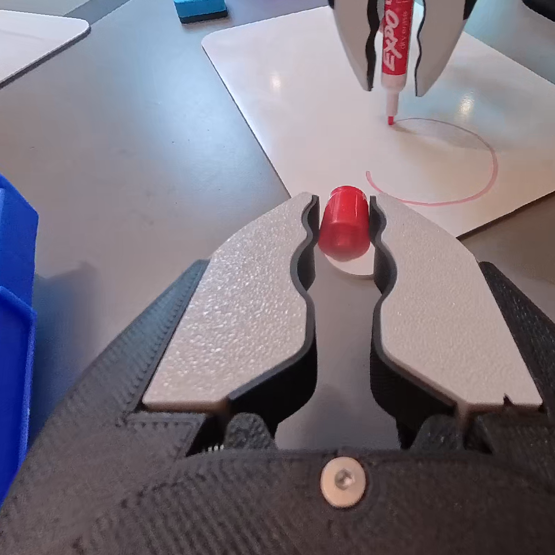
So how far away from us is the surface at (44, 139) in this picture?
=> 29.8 cm
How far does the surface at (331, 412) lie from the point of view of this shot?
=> 16.0 cm
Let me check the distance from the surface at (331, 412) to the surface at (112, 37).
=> 42.0 cm
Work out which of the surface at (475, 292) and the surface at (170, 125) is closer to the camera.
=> the surface at (475, 292)
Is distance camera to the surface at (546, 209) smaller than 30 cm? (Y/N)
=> Y
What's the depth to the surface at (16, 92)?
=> 34.2 cm
